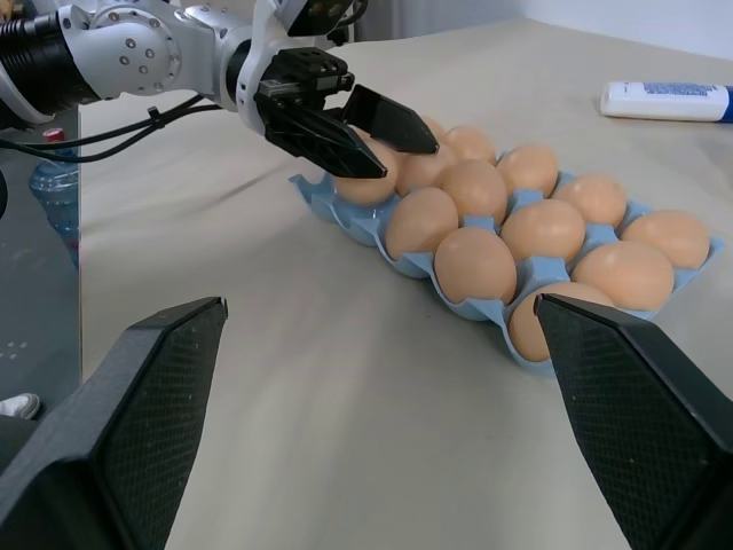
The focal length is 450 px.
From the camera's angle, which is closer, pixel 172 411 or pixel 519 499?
pixel 172 411

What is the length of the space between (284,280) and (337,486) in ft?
0.479

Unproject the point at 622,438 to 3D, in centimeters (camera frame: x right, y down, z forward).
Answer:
(4.2, 2.6, 7.2)

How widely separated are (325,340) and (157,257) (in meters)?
0.163

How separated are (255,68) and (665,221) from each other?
259 mm

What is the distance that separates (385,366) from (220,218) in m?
0.206

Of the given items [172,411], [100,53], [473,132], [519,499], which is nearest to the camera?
[172,411]

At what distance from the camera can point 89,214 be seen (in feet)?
1.282

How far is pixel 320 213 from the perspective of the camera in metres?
0.347

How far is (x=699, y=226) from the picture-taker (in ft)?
0.864

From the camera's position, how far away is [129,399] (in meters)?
0.061

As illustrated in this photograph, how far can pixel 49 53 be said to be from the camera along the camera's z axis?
0.863 ft

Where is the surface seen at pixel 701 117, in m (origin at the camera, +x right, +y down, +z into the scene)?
(0.344, -0.158, 0.453)

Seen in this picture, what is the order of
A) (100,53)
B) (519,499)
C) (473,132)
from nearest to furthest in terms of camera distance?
1. (519,499)
2. (100,53)
3. (473,132)

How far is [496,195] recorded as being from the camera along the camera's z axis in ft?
0.983

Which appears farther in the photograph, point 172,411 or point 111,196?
point 111,196

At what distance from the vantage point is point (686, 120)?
463 mm

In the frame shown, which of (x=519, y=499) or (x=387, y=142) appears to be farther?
(x=387, y=142)

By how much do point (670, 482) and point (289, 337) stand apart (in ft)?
0.706

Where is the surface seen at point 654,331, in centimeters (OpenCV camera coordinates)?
(4.8, 0.9, 7.3)

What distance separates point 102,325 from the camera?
11.04 inches

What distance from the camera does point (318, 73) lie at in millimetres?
280

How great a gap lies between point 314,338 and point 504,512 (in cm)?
13.0
